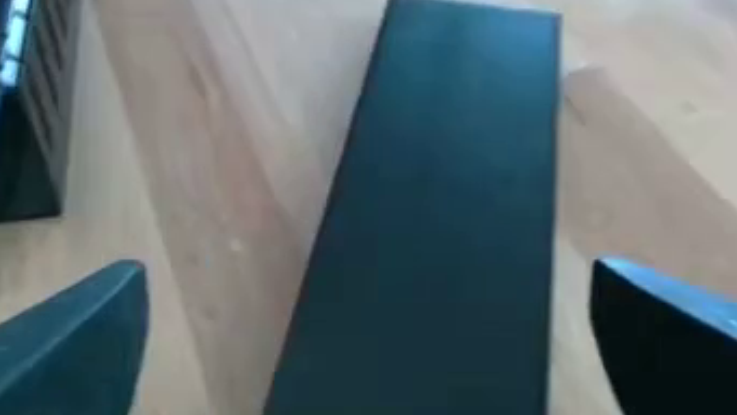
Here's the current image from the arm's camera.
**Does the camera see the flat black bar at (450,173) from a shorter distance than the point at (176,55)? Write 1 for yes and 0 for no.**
1

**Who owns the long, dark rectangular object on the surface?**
The photo does not show who owns it.

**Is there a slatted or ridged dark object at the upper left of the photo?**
Yes, a dark object with a ridged side is partly visible there.

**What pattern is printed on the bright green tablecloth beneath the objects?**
There is no green tablecloth; the surface is light wood-toned.

